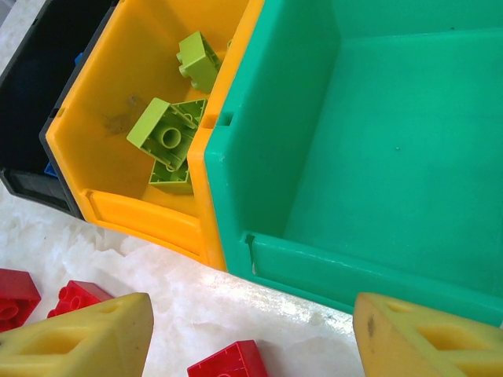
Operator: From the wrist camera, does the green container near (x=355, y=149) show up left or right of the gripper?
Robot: Right.
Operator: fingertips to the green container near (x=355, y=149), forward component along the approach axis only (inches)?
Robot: Approximately 4.0 in.
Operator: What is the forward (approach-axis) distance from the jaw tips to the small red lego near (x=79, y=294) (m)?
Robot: Approximately 0.091 m.
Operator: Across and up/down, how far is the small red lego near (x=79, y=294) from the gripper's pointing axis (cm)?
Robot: Left by 11.8 cm, down by 8.3 cm.
